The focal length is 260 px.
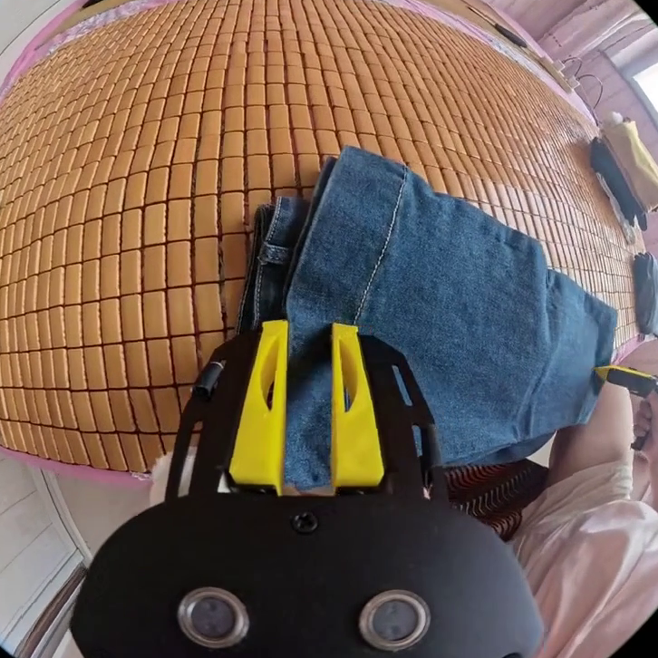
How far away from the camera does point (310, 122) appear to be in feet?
0.65

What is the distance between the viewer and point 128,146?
0.16m

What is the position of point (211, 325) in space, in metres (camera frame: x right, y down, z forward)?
(-0.087, -0.002, 0.176)

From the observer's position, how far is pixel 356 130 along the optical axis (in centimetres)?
21.1

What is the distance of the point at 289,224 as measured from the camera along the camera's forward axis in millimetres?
163

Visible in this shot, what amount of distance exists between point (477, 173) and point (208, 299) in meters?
0.32

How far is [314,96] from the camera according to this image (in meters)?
0.20

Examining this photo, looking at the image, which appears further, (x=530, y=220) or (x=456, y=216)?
(x=530, y=220)

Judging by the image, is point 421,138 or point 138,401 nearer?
point 138,401

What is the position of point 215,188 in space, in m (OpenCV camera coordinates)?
(-0.092, -0.114, 0.176)

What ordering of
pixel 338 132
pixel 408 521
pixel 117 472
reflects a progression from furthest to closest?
pixel 338 132 > pixel 117 472 > pixel 408 521

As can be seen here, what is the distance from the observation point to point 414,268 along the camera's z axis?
172 mm

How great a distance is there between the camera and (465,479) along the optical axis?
379 mm

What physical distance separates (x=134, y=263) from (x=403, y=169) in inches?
8.83

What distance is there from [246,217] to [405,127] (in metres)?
0.21

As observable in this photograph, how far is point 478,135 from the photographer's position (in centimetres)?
25.6

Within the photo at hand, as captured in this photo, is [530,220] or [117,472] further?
[530,220]

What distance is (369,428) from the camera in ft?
0.24

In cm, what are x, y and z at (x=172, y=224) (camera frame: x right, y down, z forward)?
(-12.4, -8.3, 16.8)

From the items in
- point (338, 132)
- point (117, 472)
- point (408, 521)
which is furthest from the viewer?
point (338, 132)

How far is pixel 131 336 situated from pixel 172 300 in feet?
0.15

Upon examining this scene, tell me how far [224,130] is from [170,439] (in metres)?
0.28

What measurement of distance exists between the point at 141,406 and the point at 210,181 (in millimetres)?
191
